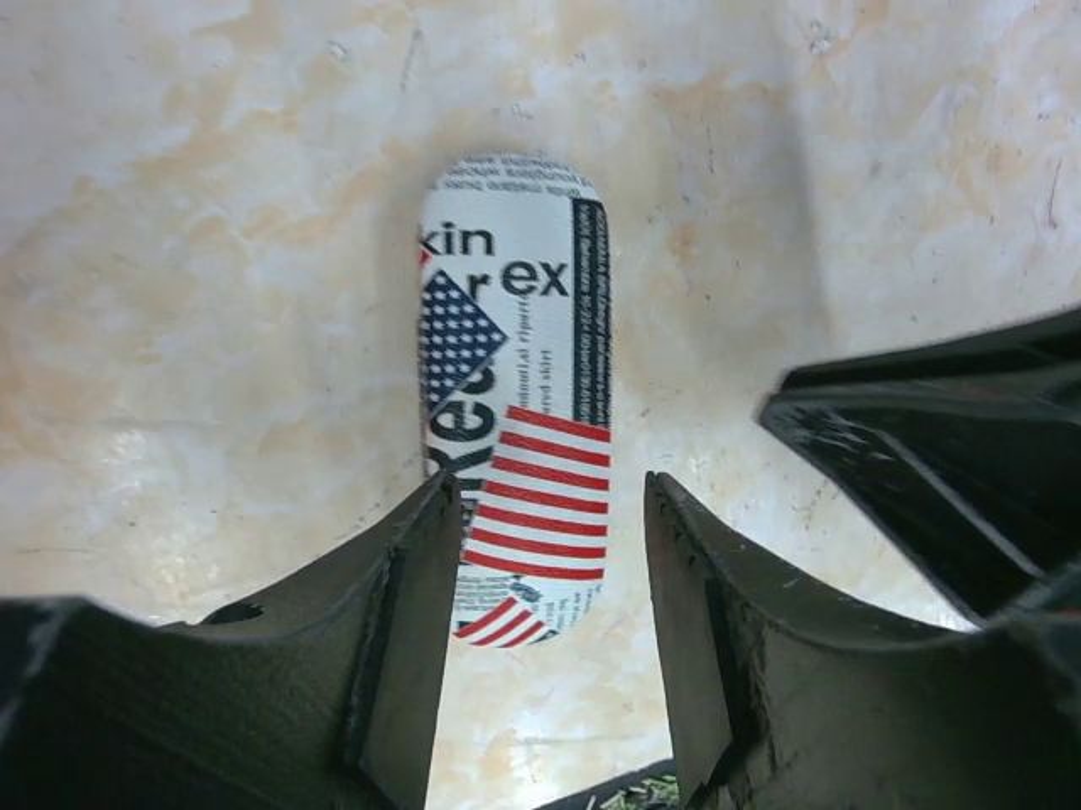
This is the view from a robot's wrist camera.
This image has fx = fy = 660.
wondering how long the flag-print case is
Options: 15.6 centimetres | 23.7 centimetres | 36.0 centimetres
15.6 centimetres
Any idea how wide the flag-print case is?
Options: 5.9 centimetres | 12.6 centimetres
5.9 centimetres
